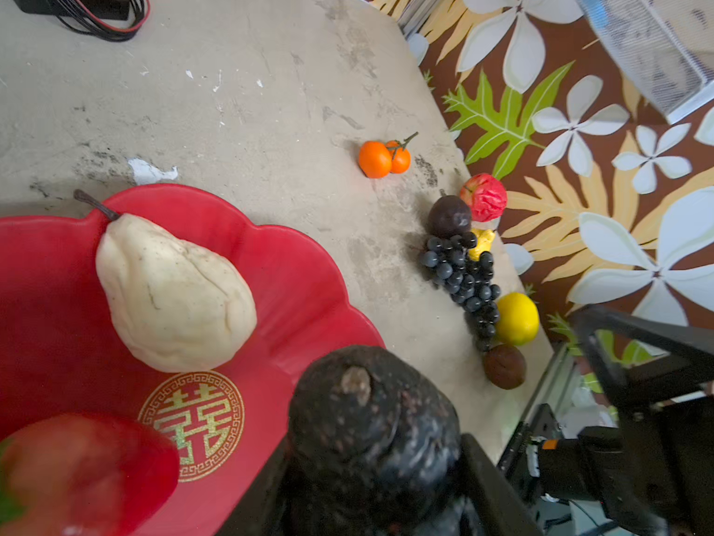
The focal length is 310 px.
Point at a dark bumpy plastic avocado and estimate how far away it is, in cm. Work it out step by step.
Pixel: (450, 213)
Endpoints: (428, 216), (471, 216)
Apparent size = 471 - 428 = 43 px
Physical size ≈ 5.6 cm
Distance = focal length * physical size / apparent size = 310 * 5.6 / 43 = 40.4 cm
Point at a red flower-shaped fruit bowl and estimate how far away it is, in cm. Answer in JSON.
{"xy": [30, 354], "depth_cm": 15.1}
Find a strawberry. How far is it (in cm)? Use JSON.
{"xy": [80, 475], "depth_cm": 12.4}
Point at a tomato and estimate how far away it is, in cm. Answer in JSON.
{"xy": [375, 158], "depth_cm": 37.4}
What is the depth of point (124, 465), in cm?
13.7
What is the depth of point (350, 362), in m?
0.08
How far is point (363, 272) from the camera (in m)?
0.34
